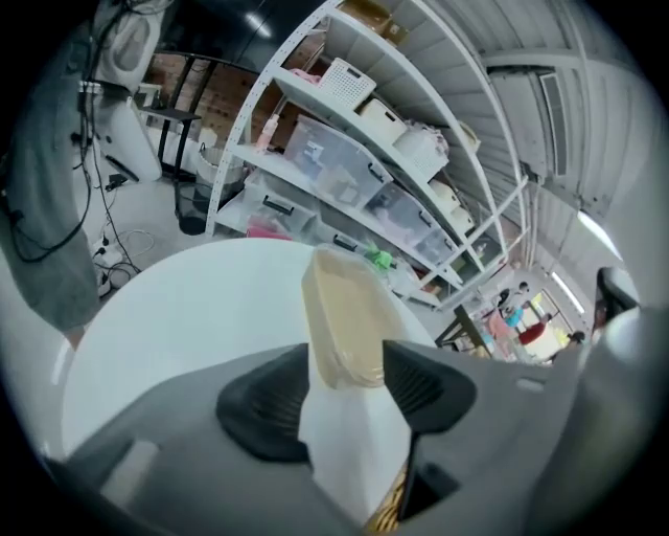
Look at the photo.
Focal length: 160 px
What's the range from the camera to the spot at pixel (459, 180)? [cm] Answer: 124.8 cm
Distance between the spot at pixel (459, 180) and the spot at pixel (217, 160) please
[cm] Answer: 220.2 cm
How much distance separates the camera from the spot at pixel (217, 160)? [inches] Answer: 36.5 in
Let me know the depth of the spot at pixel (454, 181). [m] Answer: 1.386 m
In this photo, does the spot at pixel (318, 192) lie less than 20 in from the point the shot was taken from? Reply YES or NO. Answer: NO
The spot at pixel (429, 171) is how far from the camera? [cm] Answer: 82.0 cm
